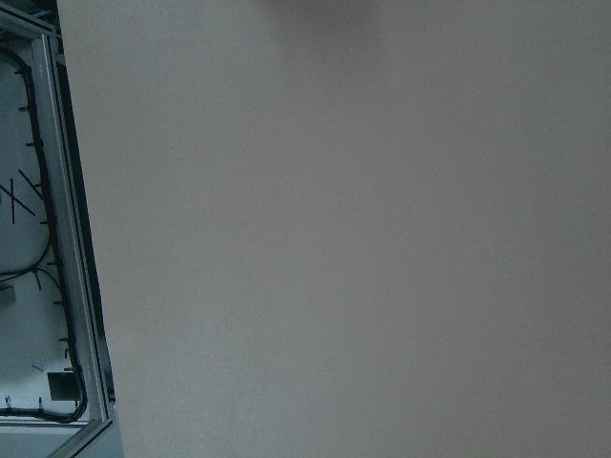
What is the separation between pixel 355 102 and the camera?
0.373 m

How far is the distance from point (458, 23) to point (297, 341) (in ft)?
0.987

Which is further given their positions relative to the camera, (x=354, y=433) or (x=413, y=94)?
(x=354, y=433)

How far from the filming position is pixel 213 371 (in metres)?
0.426

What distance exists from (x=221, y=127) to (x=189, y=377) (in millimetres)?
240

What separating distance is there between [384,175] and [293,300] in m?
0.137

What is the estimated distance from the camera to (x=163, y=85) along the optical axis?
400 millimetres

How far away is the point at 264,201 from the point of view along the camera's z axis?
1.301 feet

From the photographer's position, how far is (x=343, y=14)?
0.366m

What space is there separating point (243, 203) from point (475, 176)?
0.199 metres

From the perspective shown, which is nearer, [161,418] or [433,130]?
[433,130]

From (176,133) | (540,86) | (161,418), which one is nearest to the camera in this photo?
(540,86)

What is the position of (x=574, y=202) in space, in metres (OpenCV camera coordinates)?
(0.214, -0.023, 0.353)

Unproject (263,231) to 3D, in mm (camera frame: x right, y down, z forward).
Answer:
(-38, 0, 400)

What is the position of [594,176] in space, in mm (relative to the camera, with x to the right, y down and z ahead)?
(227, -44, 348)

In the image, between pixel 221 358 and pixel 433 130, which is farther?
pixel 221 358

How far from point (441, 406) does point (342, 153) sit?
239 mm

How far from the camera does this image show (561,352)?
36.8 cm

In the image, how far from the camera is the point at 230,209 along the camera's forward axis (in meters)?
0.403

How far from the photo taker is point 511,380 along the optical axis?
1.240 feet

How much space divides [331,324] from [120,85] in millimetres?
292

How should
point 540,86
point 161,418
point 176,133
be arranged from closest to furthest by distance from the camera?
point 540,86
point 176,133
point 161,418

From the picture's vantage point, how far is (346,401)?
406 millimetres
